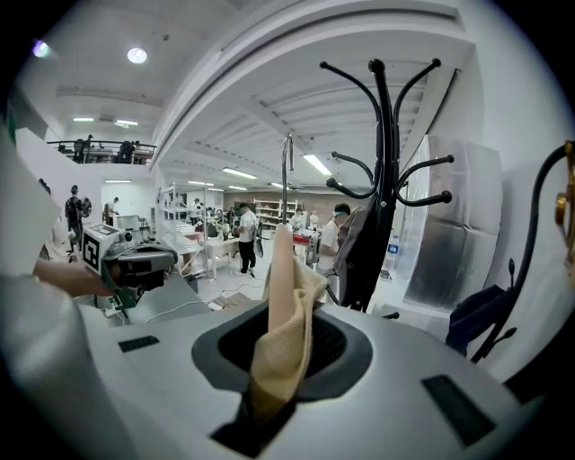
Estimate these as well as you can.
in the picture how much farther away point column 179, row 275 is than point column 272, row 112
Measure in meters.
0.54 m.
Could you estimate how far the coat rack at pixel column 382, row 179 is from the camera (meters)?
0.25 m.
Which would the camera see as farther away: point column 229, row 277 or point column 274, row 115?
Point column 229, row 277.
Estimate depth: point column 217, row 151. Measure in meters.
2.84 m.
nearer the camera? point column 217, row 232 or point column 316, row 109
Point column 316, row 109.
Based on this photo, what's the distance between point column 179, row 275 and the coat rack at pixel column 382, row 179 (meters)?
2.98 m.
